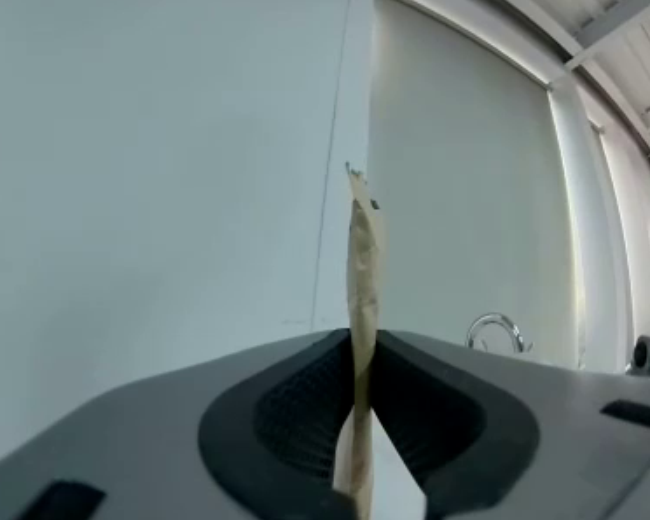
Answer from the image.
Say whether the spot at (x=327, y=246) is located less than 1300 mm from the camera that shot this. Answer yes or no. yes
Find the depth of the spot at (x=516, y=395). Measure in millimetres. No need to be exact. Reply in plain English. From where the picture was taken, the spot at (x=516, y=395) is about 60 mm away.
Is the spot at (x=601, y=109) located more distant from the camera compared to the spot at (x=481, y=2)? Answer yes or no. yes
Check if the spot at (x=491, y=241) is closer to camera than the spot at (x=554, y=123). Answer yes or no. yes
